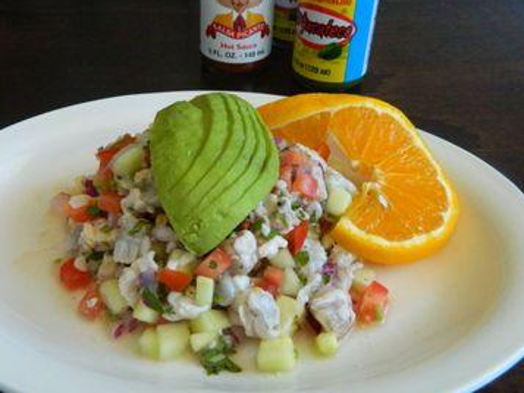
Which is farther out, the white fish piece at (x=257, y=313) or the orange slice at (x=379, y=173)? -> orange slice
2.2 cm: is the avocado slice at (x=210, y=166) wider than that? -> yes
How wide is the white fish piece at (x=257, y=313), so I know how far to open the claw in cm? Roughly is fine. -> 2
